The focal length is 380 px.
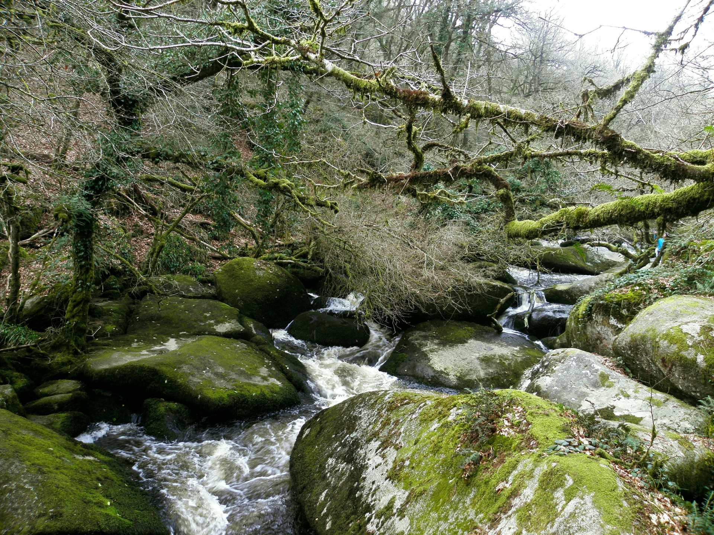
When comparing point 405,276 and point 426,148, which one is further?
point 405,276

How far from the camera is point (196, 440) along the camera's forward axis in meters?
5.68

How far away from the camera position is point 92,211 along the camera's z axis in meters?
6.20

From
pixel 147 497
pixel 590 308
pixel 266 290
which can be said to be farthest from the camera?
pixel 266 290

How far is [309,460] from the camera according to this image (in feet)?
15.0

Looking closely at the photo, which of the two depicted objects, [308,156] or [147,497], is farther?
[308,156]

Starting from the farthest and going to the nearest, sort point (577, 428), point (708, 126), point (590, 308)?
point (590, 308), point (708, 126), point (577, 428)

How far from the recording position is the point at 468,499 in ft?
8.63

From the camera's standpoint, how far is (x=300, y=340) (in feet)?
32.5

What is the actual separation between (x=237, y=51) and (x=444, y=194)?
5.04 m

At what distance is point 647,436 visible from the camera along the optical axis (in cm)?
345

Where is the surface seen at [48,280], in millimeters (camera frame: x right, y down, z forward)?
(-5907, 246, 7344)

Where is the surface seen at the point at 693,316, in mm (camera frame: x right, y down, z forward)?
(5018, 734, 5715)

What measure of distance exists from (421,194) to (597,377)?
3.99 metres

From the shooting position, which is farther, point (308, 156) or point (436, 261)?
point (308, 156)

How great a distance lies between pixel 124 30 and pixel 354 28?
11.9m

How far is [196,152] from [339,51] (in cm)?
494

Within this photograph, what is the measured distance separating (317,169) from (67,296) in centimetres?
654

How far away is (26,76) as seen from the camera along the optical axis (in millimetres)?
4871

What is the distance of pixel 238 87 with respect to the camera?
8.74 meters

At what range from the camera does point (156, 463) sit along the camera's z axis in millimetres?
5031

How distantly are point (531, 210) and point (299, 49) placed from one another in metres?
13.5

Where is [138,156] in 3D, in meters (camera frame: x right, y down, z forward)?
(-3.99, -2.03, 6.99)
